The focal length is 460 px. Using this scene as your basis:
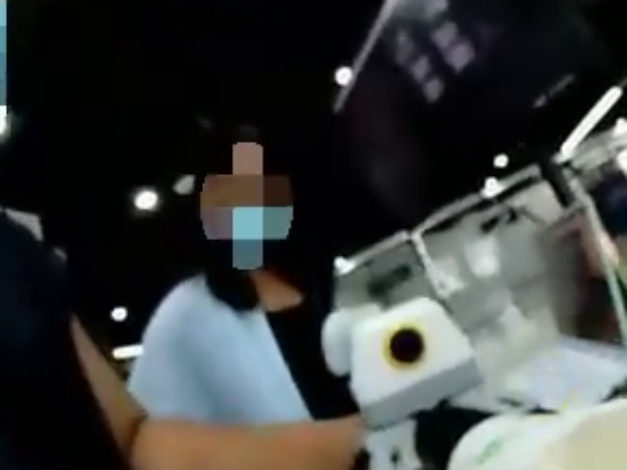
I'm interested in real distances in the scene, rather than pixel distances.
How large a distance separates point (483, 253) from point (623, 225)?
2128mm

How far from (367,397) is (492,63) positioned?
0.51 meters

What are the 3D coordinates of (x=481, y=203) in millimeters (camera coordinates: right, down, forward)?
(2559, -506, 6671)

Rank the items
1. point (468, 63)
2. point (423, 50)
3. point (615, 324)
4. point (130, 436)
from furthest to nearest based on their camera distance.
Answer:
point (423, 50), point (468, 63), point (615, 324), point (130, 436)

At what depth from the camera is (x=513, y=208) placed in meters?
6.47

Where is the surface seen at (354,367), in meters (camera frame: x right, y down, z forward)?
(0.022, 0.078, 0.262)

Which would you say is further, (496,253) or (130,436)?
(496,253)

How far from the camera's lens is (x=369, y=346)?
0.26 m

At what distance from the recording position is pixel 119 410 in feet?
1.31

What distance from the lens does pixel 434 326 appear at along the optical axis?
253mm

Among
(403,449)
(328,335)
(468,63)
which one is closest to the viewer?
(403,449)

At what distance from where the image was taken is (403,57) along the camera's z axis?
2.410 ft

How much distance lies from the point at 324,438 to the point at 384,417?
130 mm

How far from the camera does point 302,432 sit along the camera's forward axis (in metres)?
0.37

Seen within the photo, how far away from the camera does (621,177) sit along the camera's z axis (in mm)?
5151

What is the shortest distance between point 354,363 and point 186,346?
20.33 inches

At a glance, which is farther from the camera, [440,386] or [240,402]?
[240,402]

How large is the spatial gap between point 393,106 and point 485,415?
0.68m

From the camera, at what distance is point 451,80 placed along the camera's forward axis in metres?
0.66

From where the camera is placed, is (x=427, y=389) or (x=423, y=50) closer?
(x=427, y=389)

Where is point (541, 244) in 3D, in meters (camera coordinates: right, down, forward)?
(0.425, 0.014, 0.778)

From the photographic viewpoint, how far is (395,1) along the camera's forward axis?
69.8cm

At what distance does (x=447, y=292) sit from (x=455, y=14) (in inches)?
245.04
